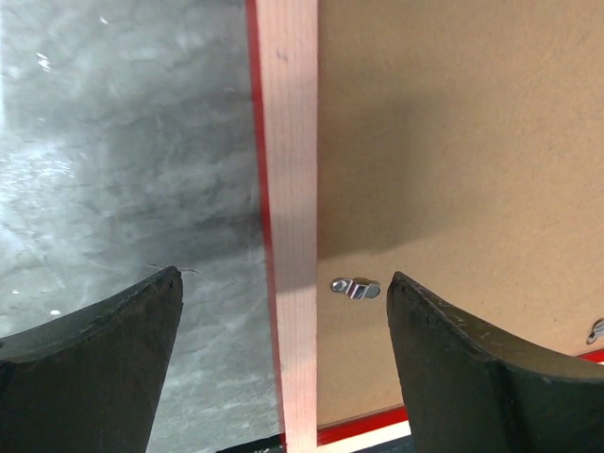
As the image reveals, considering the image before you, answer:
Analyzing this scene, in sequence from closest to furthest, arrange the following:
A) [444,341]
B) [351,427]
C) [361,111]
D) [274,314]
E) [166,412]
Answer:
[444,341] → [361,111] → [274,314] → [166,412] → [351,427]

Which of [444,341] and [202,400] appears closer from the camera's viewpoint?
[444,341]

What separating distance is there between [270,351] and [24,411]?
0.137 m

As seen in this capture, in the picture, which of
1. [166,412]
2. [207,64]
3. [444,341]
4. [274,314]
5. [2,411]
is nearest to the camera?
[2,411]

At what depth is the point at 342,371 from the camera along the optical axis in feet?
0.701

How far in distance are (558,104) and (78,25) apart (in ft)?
0.575

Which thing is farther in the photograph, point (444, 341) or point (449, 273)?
point (449, 273)

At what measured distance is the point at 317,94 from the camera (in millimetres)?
136

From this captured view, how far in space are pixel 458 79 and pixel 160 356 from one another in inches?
5.50

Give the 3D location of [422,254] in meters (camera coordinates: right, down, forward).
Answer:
(0.055, 0.013, 0.187)

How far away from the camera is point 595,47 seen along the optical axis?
15.9 cm

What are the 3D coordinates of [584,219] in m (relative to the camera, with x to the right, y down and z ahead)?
(0.144, -0.004, 0.205)

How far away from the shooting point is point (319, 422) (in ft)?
0.749

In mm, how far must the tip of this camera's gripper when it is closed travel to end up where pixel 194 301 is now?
43

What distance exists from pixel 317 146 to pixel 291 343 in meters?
0.092

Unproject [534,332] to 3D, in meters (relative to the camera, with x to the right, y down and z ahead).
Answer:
(0.137, 0.063, 0.238)

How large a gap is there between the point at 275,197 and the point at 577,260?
17.8 cm

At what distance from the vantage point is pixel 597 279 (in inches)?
9.18

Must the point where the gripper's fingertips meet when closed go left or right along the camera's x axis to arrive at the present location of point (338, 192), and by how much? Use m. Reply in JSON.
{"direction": "right", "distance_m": 0.021}

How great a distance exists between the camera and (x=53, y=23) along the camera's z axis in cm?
10.6

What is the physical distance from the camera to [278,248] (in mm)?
155

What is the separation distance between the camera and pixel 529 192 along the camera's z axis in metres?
0.186

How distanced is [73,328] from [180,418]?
13.7 cm

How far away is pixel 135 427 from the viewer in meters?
0.106

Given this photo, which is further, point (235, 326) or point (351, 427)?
point (351, 427)

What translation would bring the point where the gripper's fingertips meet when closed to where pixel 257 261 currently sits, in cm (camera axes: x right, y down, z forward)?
(-1.2, -0.4, 1.6)

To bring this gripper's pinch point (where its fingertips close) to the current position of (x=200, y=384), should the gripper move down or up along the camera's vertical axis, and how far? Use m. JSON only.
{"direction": "down", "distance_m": 0.057}
